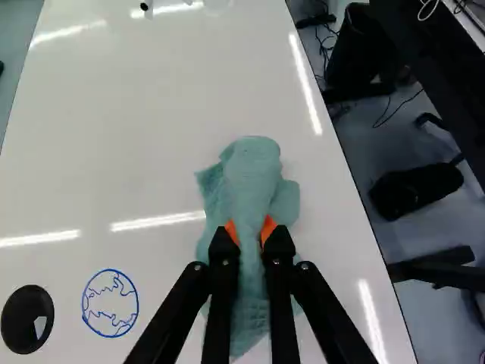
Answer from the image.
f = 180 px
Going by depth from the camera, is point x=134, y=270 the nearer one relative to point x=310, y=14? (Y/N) Y.
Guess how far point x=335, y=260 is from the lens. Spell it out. Ten inches.
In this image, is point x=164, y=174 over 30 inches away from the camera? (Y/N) N.
